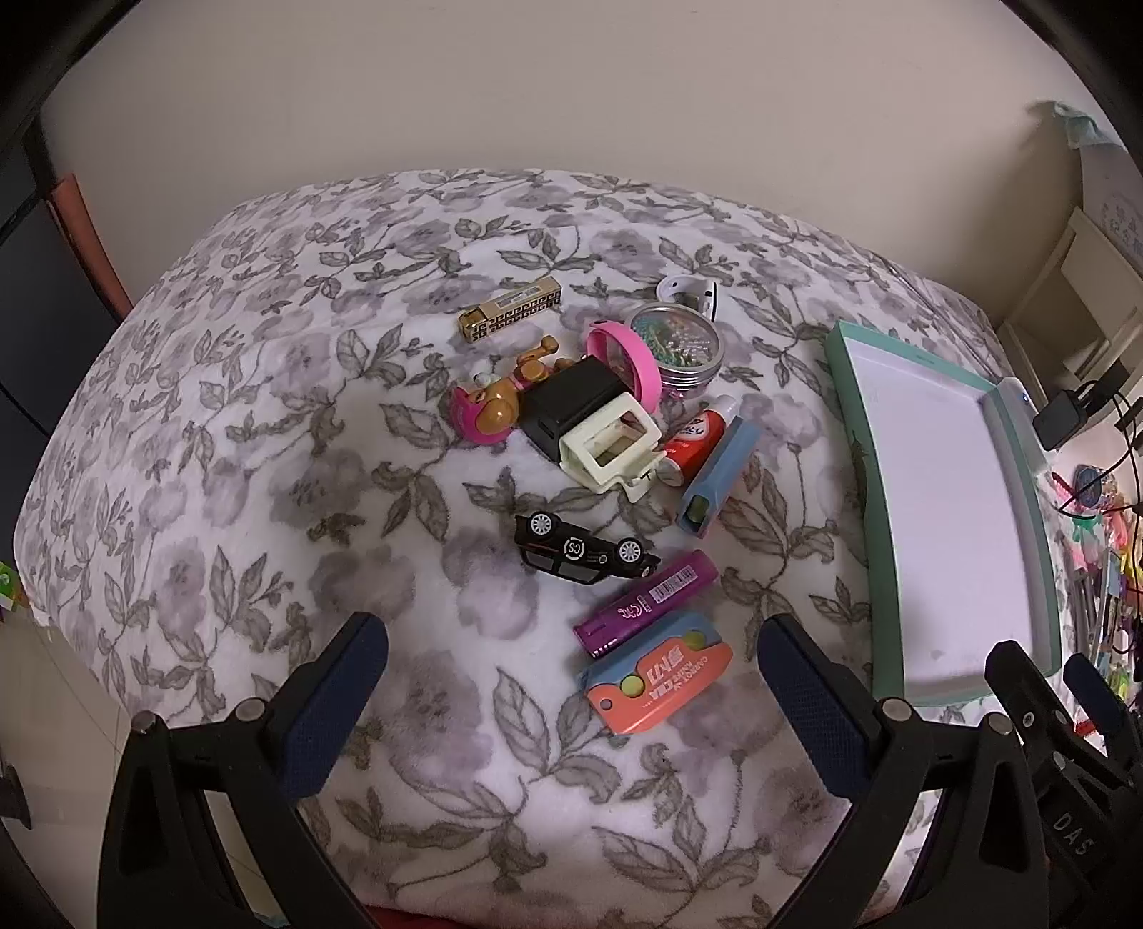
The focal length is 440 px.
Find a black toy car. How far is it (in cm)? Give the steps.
Location: (557, 547)
Opposite edges: (515, 533), (650, 573)
Span in the image = sqrt((650 - 515)**2 + (573 - 533)**2) = 141 px
Actual span ~ 6.8 cm
Depth = focal length * actual span / span in the image = 440 * 6.8 / 141 = 21.2 cm
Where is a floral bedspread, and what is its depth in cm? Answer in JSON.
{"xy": [256, 469], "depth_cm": 25.2}
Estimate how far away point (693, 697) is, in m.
0.186
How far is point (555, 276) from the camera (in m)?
0.341
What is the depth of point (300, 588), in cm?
21.7
